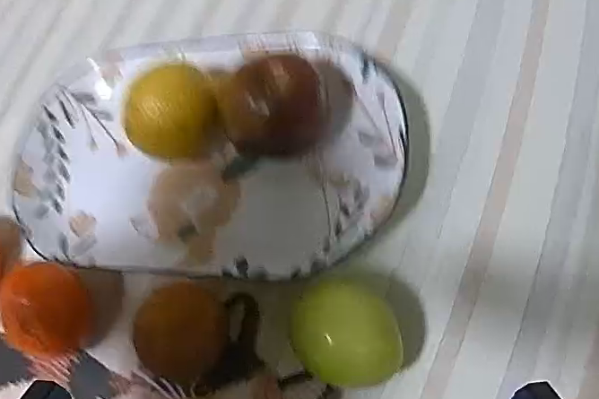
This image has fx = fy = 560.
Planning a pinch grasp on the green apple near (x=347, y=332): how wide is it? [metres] approximately 0.055m
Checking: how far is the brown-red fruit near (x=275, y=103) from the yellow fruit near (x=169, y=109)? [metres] approximately 0.064m
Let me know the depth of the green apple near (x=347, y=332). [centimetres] approximately 26.4cm
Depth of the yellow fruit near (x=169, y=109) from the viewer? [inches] approximately 12.4in
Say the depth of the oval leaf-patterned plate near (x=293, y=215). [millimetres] approximately 330mm
